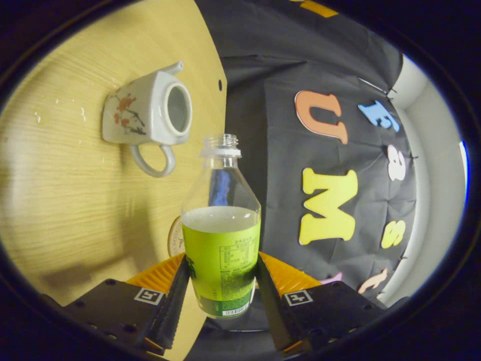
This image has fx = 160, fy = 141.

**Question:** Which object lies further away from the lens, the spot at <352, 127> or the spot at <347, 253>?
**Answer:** Probably the spot at <352, 127>.

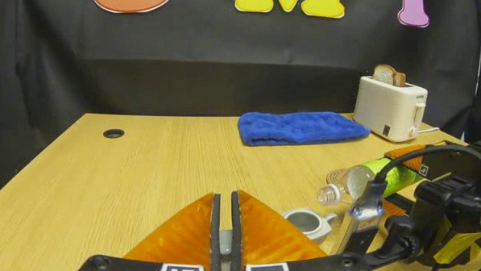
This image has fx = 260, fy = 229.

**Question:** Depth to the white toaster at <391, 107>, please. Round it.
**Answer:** Approximately 58 cm.

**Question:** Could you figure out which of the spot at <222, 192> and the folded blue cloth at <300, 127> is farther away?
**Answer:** The folded blue cloth at <300, 127> is the farther one.

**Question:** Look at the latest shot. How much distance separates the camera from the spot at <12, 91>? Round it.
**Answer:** Estimated at 55 cm.

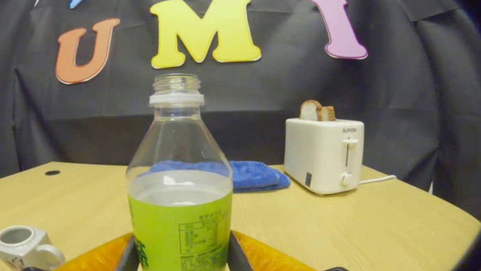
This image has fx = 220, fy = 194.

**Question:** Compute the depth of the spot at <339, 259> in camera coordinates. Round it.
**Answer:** It's about 20 cm away.

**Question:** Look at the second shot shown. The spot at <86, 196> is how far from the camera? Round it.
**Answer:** That's 35 cm.

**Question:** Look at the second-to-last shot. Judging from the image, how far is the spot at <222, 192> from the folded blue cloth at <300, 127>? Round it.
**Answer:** Roughly 31 cm in a straight line.

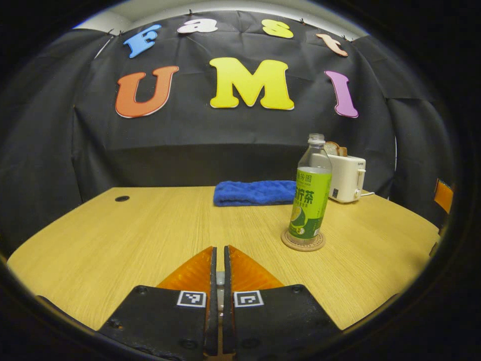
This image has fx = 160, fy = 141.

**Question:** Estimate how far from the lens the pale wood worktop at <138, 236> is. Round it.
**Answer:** Roughly 25 cm.

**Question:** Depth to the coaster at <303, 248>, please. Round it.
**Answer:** About 24 cm from the camera.

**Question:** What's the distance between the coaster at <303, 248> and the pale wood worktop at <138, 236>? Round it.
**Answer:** I'd say 30 cm.

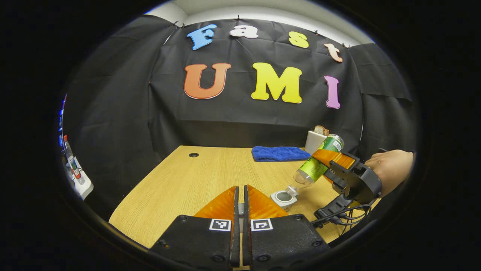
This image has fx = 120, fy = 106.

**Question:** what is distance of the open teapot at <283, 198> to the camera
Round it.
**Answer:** It's roughly 24 cm from the lens.

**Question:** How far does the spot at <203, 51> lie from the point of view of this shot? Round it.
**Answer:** 61 cm from the camera.

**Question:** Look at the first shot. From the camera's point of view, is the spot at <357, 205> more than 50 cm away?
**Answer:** yes

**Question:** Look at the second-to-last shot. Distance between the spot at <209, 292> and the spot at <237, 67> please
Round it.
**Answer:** About 77 cm apart.

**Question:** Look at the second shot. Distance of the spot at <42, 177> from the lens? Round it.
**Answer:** Maybe 36 cm.

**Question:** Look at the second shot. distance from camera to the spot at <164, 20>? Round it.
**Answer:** Its depth is about 62 cm.

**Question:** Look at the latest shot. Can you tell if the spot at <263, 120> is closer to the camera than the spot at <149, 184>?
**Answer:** no

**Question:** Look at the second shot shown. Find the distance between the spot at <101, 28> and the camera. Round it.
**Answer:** About 59 cm from the camera.

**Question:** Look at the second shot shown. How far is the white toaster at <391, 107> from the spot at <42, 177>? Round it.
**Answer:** The distance is about 79 cm.

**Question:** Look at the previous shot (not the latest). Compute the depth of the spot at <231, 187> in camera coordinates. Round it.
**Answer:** Depth: 48 cm.

